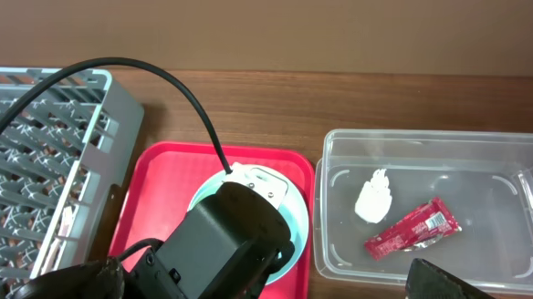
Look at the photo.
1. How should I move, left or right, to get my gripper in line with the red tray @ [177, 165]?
left
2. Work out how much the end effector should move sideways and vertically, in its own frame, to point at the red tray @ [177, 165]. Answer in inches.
left 6.0, then down 5.7
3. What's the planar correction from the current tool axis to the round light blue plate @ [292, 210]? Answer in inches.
right 1.6, then down 7.1
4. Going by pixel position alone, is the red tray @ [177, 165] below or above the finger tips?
above
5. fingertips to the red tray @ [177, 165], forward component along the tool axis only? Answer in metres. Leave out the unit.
0.391
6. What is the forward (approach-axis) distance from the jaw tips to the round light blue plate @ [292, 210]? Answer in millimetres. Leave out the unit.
308
